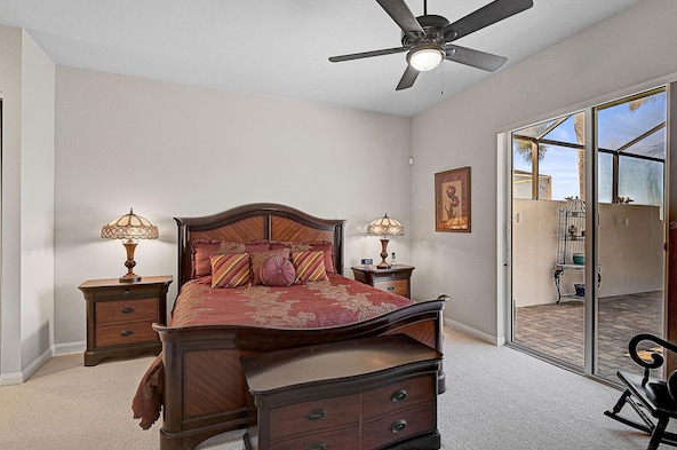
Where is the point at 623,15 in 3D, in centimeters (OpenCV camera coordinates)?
(226, -166, 276)

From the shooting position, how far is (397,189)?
17.8 ft

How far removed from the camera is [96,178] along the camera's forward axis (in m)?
3.91

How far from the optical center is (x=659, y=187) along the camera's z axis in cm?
279

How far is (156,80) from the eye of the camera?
4.14 metres

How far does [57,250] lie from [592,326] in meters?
5.26

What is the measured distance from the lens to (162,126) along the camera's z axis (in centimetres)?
417

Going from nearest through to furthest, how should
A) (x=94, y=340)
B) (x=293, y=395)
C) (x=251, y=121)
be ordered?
(x=293, y=395)
(x=94, y=340)
(x=251, y=121)

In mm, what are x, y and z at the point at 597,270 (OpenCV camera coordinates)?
(2283, 403, 3072)

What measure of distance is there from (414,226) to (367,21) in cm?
321

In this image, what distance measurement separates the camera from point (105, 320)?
3.49 m

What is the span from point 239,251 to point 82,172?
6.09 feet

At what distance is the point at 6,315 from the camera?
3.10 m

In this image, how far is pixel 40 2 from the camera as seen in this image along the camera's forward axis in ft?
9.07

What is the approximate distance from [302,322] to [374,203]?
3.12m

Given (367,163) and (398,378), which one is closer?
(398,378)

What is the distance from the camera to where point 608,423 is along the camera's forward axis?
238 centimetres

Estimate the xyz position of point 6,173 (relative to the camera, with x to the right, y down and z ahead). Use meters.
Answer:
(-2.86, -0.44, 3.11)

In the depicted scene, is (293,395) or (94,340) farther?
(94,340)

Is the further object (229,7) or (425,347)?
(229,7)

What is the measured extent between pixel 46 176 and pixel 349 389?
3.67 meters

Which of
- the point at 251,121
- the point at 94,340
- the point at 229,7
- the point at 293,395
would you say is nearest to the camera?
the point at 293,395

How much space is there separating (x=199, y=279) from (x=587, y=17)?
4.28 metres
